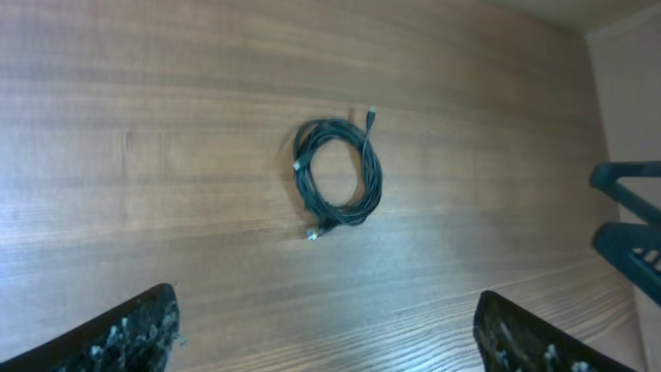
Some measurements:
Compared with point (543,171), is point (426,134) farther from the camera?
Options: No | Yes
No
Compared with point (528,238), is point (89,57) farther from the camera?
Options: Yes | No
No
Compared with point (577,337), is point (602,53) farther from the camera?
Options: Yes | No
Yes
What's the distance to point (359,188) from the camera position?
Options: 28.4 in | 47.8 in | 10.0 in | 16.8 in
16.8 in
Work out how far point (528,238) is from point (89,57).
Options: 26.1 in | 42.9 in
26.1 in
